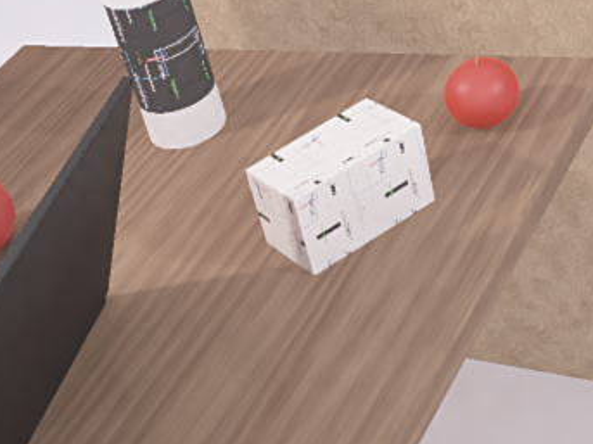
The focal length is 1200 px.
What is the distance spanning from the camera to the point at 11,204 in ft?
3.470

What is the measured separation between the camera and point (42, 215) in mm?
714

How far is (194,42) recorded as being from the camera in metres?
1.098

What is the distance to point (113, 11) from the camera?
1.066 meters

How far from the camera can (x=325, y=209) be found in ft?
3.021

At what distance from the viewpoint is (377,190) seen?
3.097 ft

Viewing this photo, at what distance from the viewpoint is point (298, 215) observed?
907mm

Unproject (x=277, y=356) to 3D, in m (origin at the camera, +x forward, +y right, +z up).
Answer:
(0.876, -0.013, -0.098)

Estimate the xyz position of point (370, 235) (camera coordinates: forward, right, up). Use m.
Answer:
(0.959, 0.058, -0.011)

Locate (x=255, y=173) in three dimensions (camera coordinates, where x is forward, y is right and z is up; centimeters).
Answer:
(93.9, -3.2, 3.8)

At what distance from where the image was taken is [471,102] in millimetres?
1017

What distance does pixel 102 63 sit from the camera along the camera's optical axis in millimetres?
1326
